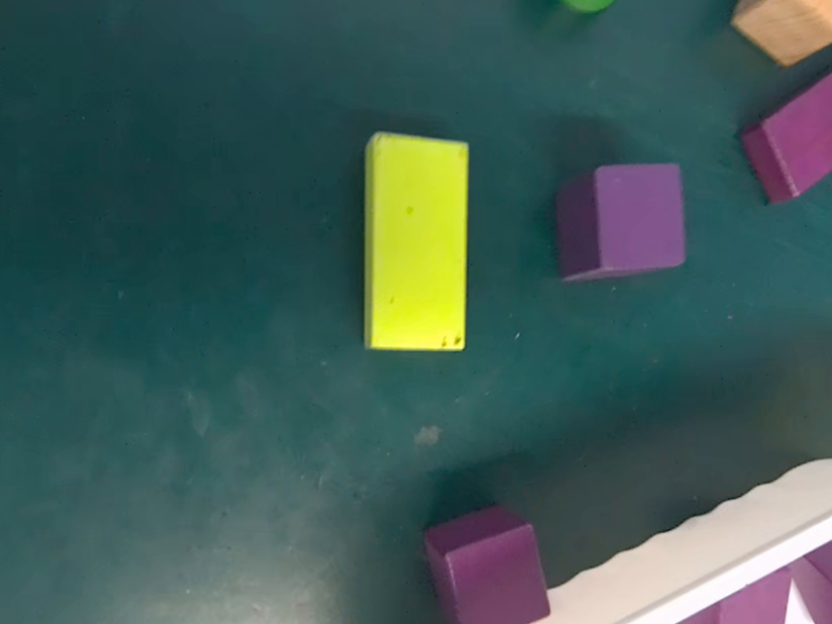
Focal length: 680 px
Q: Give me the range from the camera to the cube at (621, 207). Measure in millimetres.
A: 206 millimetres
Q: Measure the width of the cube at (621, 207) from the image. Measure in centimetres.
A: 3.9 centimetres
